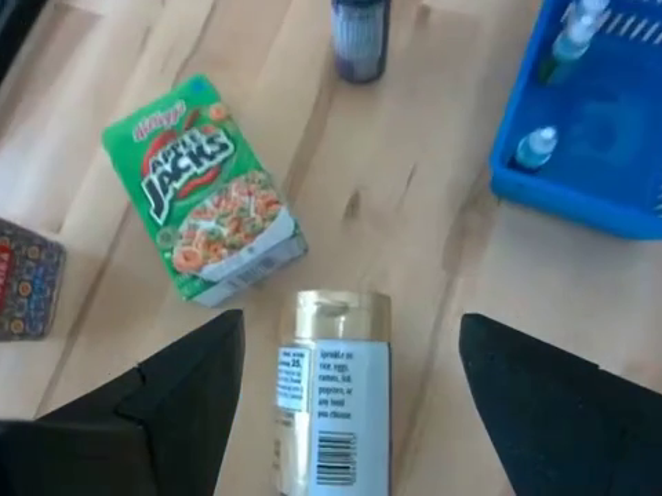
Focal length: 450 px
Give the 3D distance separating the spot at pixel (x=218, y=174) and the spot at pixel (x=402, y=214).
The vector from the spot at pixel (x=218, y=174) to the spot at pixel (x=402, y=214) has a length of 11.3 centimeters.
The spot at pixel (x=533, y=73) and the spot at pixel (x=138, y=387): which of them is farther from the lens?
Comparing how far the spot at pixel (x=533, y=73) and the spot at pixel (x=138, y=387) are from the camera, the farther is the spot at pixel (x=533, y=73).
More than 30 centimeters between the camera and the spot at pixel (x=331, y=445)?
no
